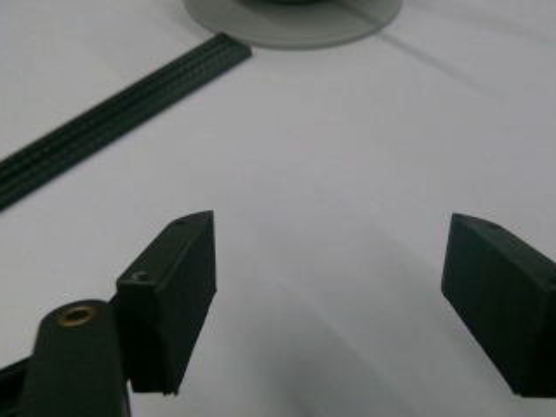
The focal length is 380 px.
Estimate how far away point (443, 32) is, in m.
0.248
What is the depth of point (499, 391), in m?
0.126
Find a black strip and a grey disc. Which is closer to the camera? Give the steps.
Black strip: pixel (39, 162), depth ≈ 17.7 cm
Grey disc: pixel (297, 25), depth ≈ 24.1 cm
Comparison: 17.7 < 24.1
Closer to the camera: black strip
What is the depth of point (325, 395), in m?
0.125
